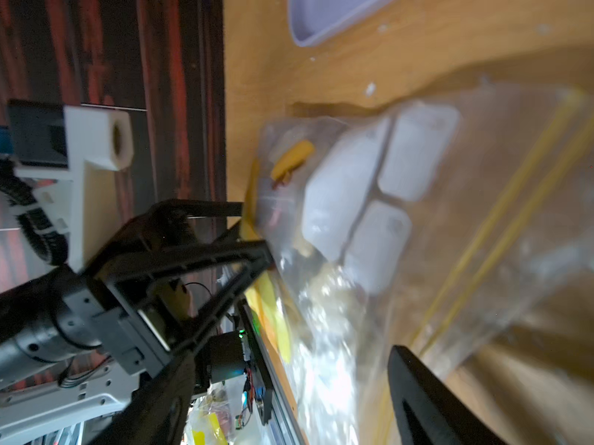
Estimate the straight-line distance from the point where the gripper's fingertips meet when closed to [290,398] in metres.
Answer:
0.21

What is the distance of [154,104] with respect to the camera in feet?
1.74

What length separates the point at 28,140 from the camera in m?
0.12

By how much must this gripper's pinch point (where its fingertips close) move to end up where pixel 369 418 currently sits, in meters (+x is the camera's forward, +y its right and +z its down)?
(0.014, 0.035, 0.029)

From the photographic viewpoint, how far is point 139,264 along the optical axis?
123mm

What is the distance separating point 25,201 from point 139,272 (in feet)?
0.28

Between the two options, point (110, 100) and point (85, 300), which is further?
point (110, 100)

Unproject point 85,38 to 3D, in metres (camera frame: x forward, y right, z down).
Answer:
(0.454, -0.404, -0.328)

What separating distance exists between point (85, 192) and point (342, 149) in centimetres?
14.1

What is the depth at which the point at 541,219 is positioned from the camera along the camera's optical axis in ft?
0.23

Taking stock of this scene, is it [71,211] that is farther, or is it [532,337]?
[71,211]

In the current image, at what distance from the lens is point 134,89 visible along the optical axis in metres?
0.51

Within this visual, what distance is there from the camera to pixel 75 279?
0.412ft

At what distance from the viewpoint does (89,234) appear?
135 mm

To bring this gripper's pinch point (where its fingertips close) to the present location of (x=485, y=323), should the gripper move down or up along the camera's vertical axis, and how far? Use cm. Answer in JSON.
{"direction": "up", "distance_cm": 2.0}

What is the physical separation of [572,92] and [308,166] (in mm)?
88

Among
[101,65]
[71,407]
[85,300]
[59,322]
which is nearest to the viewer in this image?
[85,300]

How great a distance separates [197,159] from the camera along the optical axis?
1.962ft

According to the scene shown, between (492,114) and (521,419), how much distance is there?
0.09m

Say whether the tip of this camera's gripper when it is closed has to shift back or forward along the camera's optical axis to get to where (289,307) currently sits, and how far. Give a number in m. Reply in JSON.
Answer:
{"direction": "forward", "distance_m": 0.041}

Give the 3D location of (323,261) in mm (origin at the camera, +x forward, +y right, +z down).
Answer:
(115, 12, 16)

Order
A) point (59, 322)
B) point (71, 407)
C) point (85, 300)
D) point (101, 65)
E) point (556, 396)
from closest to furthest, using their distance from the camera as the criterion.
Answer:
point (556, 396)
point (85, 300)
point (59, 322)
point (71, 407)
point (101, 65)

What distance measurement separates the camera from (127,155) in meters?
0.15

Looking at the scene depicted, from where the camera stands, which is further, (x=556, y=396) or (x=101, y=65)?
(x=101, y=65)

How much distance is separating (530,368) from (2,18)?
2.483 feet

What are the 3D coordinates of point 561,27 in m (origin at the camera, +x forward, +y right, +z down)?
(0.066, 0.067, -0.046)

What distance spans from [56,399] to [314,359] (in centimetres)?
36.4
